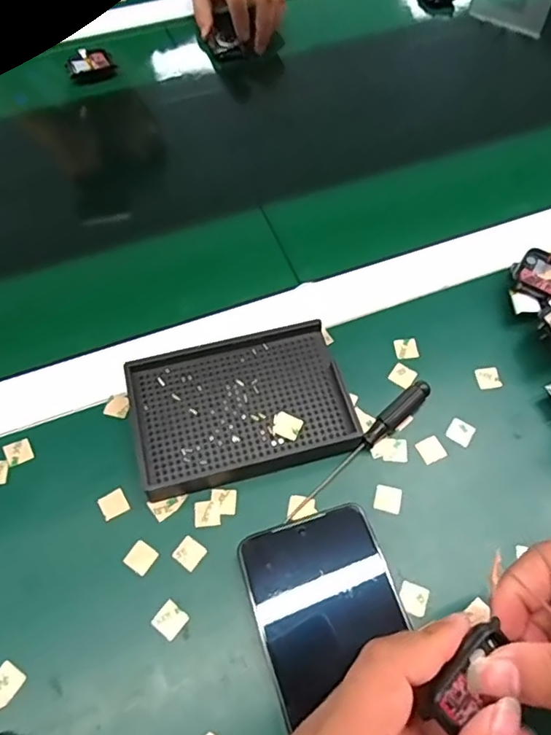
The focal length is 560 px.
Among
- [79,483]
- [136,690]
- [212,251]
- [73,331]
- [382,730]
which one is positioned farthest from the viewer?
[212,251]

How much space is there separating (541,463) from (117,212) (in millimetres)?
884

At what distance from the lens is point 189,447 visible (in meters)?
0.349

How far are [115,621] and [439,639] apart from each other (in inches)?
7.12

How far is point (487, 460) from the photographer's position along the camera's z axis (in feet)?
1.180

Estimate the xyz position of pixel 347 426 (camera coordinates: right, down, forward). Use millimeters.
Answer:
(46, 38, 359)

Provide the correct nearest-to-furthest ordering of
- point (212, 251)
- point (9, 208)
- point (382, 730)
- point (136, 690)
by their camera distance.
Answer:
point (382, 730) → point (136, 690) → point (212, 251) → point (9, 208)

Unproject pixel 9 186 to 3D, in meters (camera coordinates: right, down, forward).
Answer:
(-0.456, -0.311, 0.961)

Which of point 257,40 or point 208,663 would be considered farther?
point 257,40

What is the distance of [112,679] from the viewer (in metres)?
0.297

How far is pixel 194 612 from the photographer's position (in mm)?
315

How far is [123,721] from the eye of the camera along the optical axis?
287 mm

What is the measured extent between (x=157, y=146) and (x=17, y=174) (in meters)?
0.251

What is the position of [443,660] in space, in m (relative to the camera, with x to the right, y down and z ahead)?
(0.065, 0.113, 0.216)

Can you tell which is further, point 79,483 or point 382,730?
point 79,483

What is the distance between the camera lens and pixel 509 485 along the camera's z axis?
0.351 meters

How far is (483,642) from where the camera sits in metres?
0.225

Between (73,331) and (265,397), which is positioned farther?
(73,331)

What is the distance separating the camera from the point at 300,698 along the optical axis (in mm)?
283

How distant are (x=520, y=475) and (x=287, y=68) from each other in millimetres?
517

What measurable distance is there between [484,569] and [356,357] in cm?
15.7

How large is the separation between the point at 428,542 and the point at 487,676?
0.378 feet

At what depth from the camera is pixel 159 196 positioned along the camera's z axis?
3.370 feet
